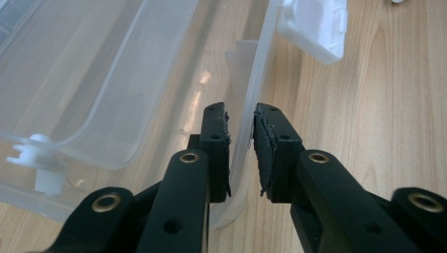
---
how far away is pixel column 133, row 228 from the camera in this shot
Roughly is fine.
about 0.06 metres
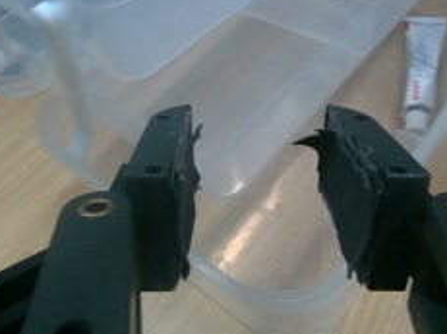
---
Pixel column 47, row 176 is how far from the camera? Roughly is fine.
about 0.34 metres
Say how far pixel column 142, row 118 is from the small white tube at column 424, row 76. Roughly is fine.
about 0.22 metres
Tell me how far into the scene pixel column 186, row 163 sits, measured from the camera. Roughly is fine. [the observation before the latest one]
about 0.07 metres
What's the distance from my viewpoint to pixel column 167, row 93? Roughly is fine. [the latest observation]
about 0.37 metres
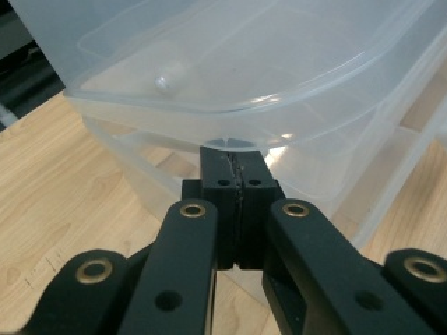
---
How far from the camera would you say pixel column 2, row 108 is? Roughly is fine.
about 1.37 metres
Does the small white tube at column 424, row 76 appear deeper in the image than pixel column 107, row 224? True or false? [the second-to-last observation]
true
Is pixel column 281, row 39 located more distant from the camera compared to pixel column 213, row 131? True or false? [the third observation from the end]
true
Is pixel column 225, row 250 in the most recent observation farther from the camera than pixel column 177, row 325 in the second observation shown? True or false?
false
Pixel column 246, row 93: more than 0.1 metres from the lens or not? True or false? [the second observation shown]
true
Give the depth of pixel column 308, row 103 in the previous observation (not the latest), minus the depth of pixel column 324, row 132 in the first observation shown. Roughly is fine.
0.14 metres
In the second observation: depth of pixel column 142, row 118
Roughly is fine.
about 0.36 metres
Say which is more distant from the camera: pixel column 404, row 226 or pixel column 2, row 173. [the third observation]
pixel column 2, row 173
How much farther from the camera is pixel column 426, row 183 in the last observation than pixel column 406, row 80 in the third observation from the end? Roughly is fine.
0.06 metres
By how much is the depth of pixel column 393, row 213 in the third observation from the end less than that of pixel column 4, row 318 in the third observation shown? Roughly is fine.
0.15 metres
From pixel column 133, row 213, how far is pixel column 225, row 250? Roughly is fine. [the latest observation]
about 0.19 metres
